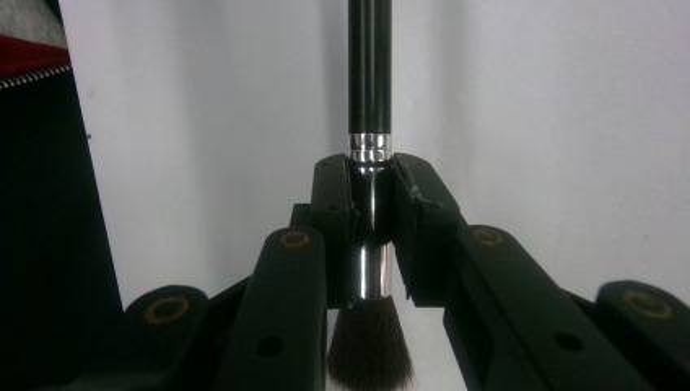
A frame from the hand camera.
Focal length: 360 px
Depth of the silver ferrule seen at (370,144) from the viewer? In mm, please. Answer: 86 mm.
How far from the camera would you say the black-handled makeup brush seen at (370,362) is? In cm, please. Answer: 9.0 cm.
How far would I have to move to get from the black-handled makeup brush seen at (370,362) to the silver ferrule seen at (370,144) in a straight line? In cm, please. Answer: 5.5 cm.
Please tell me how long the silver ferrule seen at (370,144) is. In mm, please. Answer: 10 mm.
